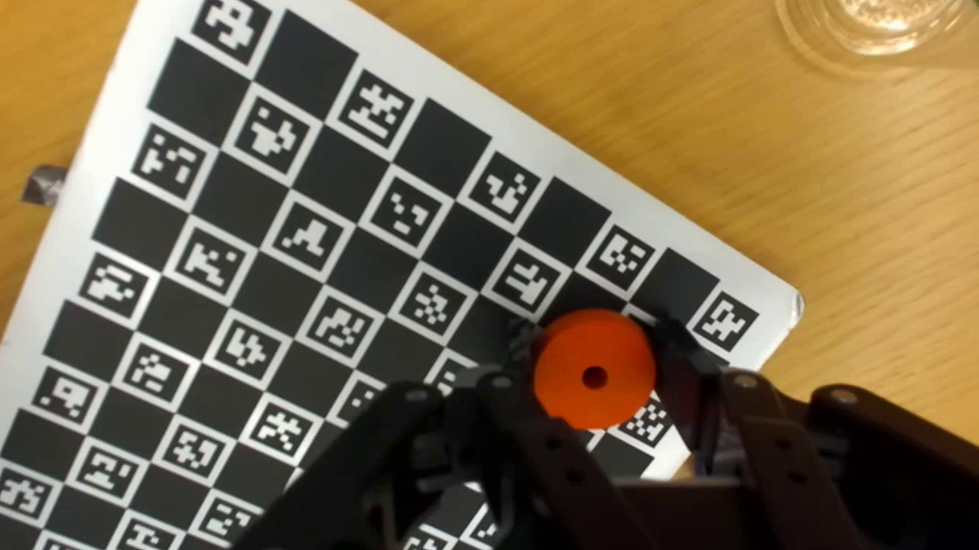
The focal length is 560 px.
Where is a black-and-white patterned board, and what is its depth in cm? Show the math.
Position in the image: (324, 212)
Edges: (30, 274), (771, 274)
Apparent span = 771 - 30 = 741 px
Real span ≈ 21.1 cm
Depth = focal length × real span / apparent span = 560 × 21.1 / 741 = 15.9 cm
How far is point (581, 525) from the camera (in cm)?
7.5
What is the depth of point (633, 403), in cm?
16.3
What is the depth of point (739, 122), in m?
0.163
